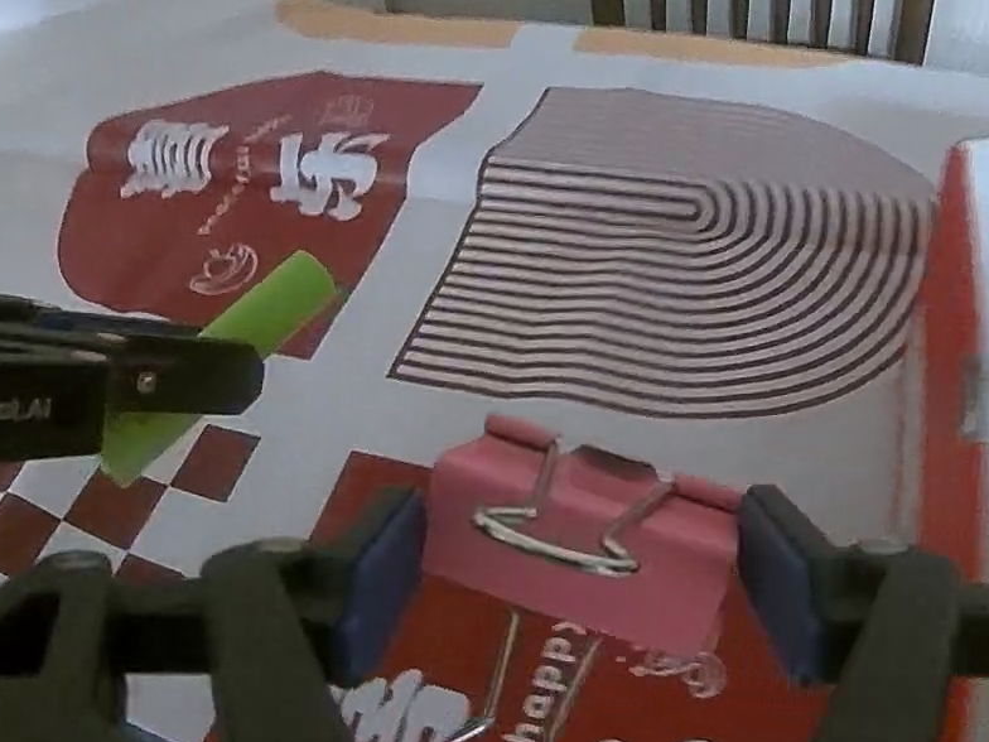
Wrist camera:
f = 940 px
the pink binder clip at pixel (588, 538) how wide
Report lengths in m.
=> 0.026 meters.
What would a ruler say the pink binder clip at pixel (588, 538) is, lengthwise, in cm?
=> 4.6 centimeters.
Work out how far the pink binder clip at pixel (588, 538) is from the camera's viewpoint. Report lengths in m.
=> 0.133 meters.
